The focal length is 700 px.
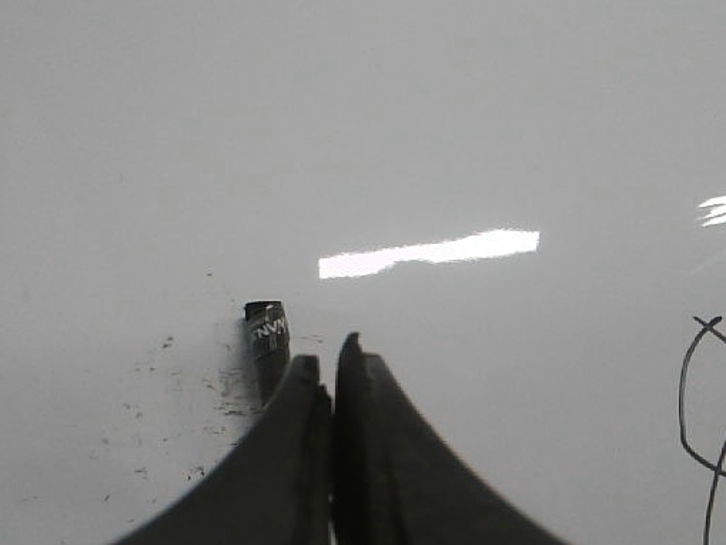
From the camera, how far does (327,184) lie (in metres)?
0.384

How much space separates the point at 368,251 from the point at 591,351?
0.447ft

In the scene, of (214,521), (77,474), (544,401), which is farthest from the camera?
(544,401)

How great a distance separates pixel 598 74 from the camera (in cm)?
40.6

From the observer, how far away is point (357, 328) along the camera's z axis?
38.3 centimetres

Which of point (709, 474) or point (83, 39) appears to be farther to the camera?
point (709, 474)

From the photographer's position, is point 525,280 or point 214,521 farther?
point 525,280

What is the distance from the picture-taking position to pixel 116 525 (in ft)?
1.184

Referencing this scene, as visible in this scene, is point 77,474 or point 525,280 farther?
point 525,280

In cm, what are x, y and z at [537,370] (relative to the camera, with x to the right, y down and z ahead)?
(9.6, 5.4, 39.4)

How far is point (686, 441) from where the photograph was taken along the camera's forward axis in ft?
1.312

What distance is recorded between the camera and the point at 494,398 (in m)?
0.390

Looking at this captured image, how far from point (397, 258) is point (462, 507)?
12.35 inches

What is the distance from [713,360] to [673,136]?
0.129 m

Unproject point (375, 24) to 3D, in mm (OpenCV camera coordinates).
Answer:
(7, -139, 390)

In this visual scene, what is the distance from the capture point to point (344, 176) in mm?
385

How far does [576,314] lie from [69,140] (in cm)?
29.3

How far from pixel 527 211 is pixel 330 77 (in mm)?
134

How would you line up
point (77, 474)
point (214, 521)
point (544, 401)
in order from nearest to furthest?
point (214, 521) < point (77, 474) < point (544, 401)

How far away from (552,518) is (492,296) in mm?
123

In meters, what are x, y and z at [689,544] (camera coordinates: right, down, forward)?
(0.178, 0.148, 0.397)

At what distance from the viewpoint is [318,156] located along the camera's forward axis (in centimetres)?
38.4

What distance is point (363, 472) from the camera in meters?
0.092
